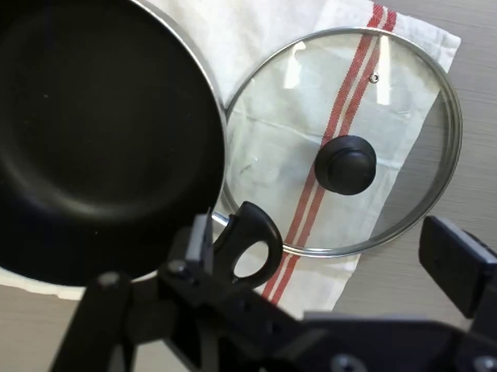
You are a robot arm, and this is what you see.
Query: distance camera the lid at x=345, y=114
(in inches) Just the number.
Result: 15.3
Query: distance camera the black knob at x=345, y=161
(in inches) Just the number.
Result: 14.0
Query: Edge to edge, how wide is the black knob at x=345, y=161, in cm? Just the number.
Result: 5.7
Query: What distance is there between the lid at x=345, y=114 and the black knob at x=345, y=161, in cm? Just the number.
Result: 6.1
